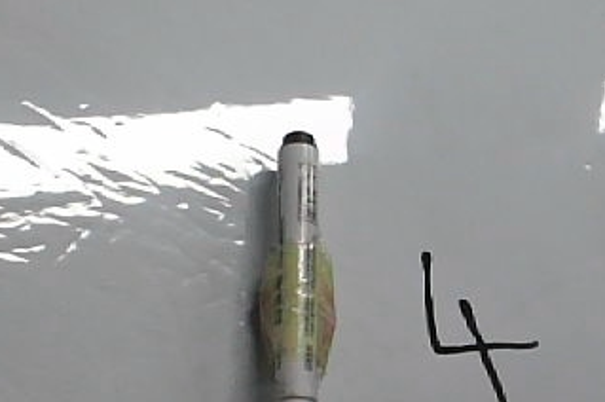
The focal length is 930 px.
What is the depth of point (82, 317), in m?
0.316
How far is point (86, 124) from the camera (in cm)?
34.1
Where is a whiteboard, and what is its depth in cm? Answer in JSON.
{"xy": [588, 48], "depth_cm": 46.5}
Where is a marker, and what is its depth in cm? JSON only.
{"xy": [298, 283], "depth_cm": 32.5}
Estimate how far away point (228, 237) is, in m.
0.348
